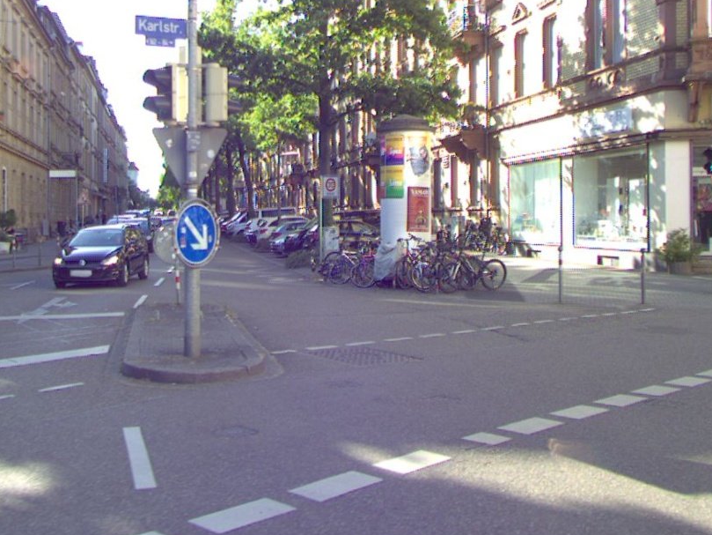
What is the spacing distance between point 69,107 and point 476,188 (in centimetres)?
3887

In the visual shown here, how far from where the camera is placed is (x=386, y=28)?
106 ft

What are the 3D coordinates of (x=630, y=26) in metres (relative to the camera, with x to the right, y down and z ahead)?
(7.26, -6.25, 24.43)

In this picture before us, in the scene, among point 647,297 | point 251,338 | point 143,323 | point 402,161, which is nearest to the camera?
point 251,338

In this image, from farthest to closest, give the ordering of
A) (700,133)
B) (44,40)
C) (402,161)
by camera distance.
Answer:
(44,40)
(402,161)
(700,133)

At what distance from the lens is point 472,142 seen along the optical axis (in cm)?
3471

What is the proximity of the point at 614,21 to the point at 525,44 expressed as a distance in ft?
21.4

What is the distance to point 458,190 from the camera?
38921mm

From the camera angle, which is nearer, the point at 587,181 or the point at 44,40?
the point at 587,181

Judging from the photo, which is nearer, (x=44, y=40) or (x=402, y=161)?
(x=402, y=161)

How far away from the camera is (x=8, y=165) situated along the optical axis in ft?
130

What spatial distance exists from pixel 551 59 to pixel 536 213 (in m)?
5.37

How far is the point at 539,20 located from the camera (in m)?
30.1

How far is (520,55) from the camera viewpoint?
1257 inches

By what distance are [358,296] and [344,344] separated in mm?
7525

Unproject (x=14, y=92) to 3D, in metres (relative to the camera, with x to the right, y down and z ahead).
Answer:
(-17.14, -8.43, 41.61)

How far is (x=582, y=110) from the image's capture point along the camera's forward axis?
2712 cm

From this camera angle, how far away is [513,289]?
1962 centimetres

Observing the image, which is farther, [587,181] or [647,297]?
[587,181]

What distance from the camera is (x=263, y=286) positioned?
2066 cm

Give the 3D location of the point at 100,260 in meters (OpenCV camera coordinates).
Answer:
(-5.97, -0.15, 19.90)

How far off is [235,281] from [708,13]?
12.8 m

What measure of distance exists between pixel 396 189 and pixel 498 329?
40.6 feet
